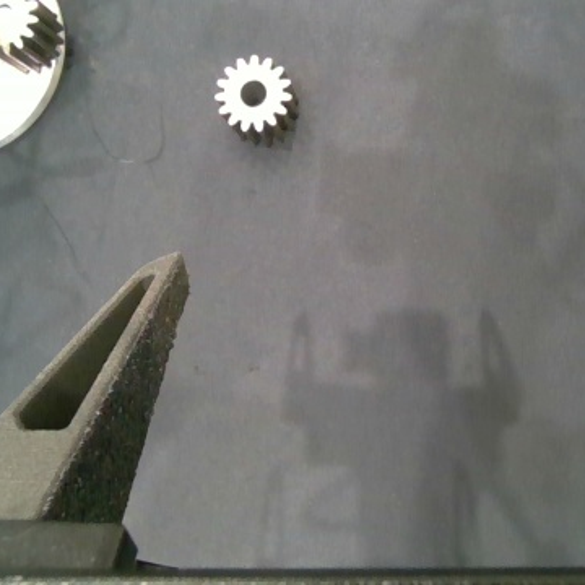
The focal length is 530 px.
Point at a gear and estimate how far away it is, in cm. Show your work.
Location: (257, 98)
Endpoints: (230, 67), (287, 130)
Size in pixels = sqrt((287 - 230)^2 + (130 - 67)^2) = 85 px
Physical size: about 4.4 cm
Depth = focal length * physical size / size in pixels = 530 * 4.4 / 85 = 27.4 cm
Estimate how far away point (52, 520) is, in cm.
6.7
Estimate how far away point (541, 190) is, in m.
0.295
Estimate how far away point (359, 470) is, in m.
0.298
